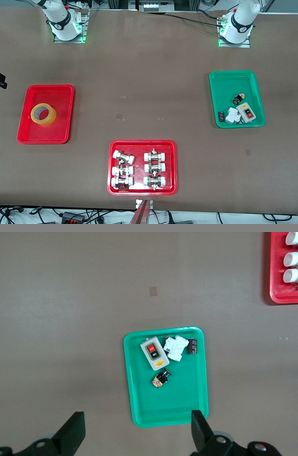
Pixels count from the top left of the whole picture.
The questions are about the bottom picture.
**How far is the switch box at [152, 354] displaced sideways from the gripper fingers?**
About 1.7 cm to the right.

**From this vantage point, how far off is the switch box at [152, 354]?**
About 56.8 cm.

